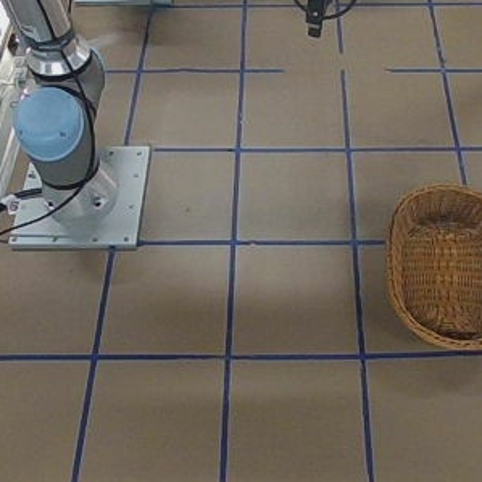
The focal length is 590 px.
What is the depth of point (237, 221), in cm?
120.8
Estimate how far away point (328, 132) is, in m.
1.327
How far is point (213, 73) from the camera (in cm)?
141.7
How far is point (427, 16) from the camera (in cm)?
151.4
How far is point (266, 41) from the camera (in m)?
1.471
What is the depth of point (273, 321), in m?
1.097
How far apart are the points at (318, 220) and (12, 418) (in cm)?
66.8
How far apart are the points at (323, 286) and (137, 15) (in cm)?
90.3
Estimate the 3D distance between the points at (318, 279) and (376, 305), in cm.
12.1
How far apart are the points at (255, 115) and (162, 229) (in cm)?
35.8
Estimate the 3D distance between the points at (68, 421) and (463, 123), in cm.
102.1
